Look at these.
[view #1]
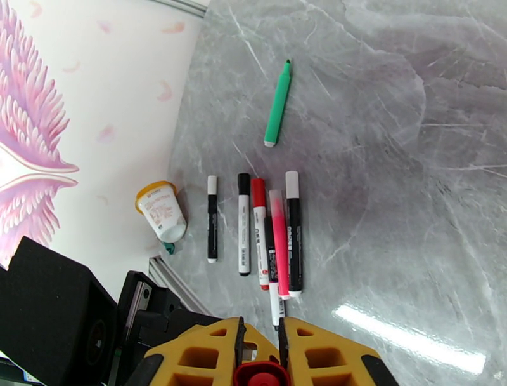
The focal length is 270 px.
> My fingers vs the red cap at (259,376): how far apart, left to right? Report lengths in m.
0.002 metres left
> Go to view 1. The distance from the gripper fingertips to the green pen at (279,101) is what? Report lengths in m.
0.296 metres
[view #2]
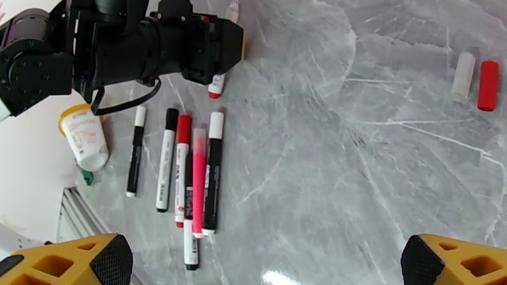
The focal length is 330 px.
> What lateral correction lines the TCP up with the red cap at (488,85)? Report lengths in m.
0.173 metres right
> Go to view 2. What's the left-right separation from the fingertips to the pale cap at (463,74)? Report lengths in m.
0.159 metres right
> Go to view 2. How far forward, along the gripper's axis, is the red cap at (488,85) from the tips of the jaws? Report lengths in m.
0.131 metres
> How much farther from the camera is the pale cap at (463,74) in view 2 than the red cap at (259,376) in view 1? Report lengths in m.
0.163 metres
